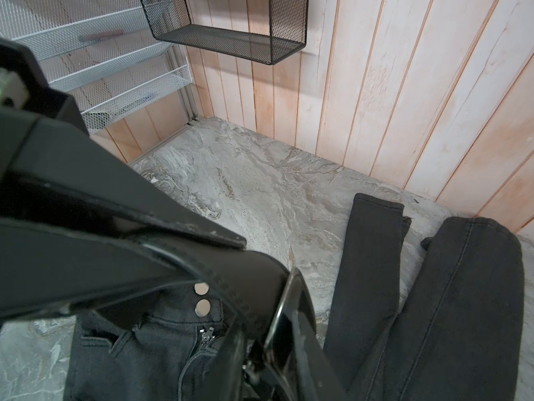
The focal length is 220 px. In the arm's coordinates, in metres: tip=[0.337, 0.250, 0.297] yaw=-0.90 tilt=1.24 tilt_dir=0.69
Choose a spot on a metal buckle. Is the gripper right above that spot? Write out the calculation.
Metal buckle: pixel (285, 306)
Where the gripper would land: (286, 400)
Error right in the image ≈ 0.006 m
Error up in the image ≈ 0.003 m
Image right, in the arm's axes = (cos(yaw), sin(yaw)) = (cos(-0.90), sin(-0.90)) = (0.622, -0.783)
Image up, in the arm's axes = (-sin(yaw), cos(yaw)) = (0.783, 0.622)
Move = error right · image right + error up · image up = 0.006 · (0.622, -0.783) + 0.003 · (0.783, 0.622) = (0.006, -0.003) m
Goal = tip + move = (0.337, 0.250) + (0.006, -0.003) = (0.343, 0.247) m
Length of the move = √(0.006² + (-0.003)²) = 0.007 m
Lined up (within 0.02 m)? 0.007 < 0.02, so yes
